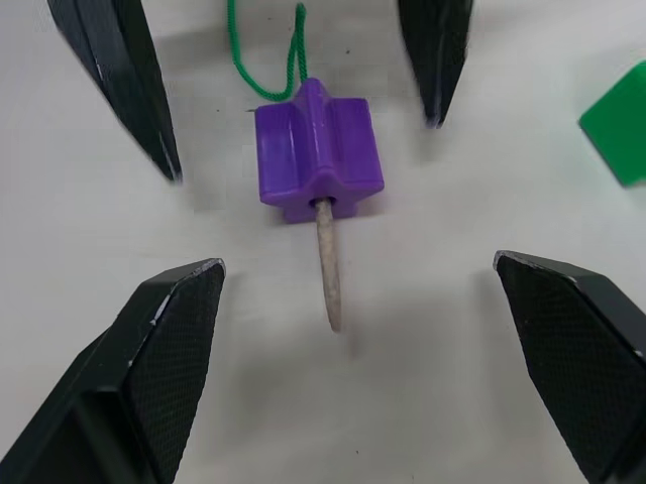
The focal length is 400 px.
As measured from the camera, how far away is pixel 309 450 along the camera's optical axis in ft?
0.313

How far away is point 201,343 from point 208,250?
3.4 cm

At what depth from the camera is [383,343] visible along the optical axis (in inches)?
4.15

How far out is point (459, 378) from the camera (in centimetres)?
10.2

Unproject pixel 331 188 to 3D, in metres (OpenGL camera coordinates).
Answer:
(0.002, 0.013, -0.102)

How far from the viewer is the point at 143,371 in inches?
2.41

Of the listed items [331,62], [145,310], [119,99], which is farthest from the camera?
[331,62]

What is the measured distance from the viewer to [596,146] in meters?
0.130

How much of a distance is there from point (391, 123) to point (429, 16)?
3.5cm

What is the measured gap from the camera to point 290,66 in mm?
136

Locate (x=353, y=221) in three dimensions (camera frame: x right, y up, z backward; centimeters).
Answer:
(0.9, 0.5, -11.8)

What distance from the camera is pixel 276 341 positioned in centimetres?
10.5

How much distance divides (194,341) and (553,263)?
77 millimetres

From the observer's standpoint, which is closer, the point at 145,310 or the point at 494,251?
the point at 145,310

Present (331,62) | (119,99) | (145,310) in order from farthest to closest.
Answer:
(331,62) > (119,99) > (145,310)

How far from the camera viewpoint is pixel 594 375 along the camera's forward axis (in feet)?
0.216

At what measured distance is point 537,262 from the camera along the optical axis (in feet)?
0.282

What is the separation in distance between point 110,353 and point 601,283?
0.278 ft

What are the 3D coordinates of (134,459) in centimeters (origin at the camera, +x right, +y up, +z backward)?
(-2.9, -3.4, -6.1)

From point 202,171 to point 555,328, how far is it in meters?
0.100

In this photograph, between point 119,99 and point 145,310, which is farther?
point 119,99
